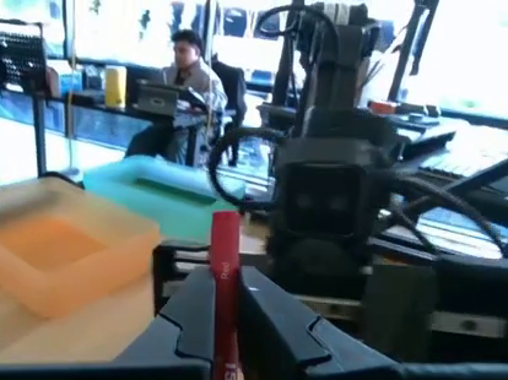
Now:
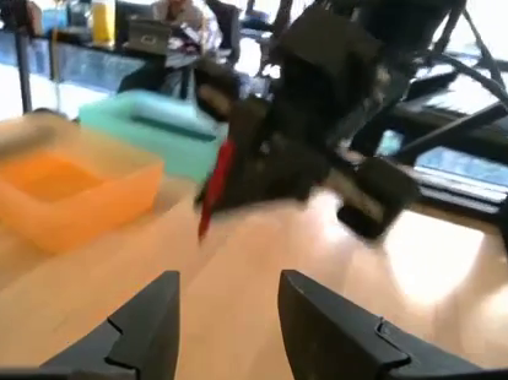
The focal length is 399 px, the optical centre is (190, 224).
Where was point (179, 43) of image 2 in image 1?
[187, 104]
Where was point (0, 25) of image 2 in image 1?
[20, 88]
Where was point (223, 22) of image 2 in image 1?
[229, 85]
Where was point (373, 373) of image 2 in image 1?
on the gripper
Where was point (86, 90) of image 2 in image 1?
[98, 146]
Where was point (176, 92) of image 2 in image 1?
[182, 149]
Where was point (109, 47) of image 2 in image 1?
[121, 108]
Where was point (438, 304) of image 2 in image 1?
hidden
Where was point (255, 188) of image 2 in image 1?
moved
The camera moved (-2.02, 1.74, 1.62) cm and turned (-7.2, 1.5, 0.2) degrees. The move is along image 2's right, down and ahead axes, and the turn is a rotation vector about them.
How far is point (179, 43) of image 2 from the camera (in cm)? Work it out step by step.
Match in image 1: (187, 104)
Lens distortion: small
With the camera's turn undone = (187, 104) rotated by (7.2, -1.5, -0.2) degrees = (176, 47)
Shift in y = 47 − 43 = 4 px, too small to triangulate
Depth ≈ 209.6 cm
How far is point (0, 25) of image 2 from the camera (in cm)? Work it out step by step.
Match in image 1: (20, 88)
Lens distortion: small
With the camera's turn undone = (20, 88) rotated by (7.2, -1.5, -0.2) degrees = (-3, 28)
Shift in x = -3 − 0 = -3 px, too small to triangulate
Depth ≈ 237.5 cm
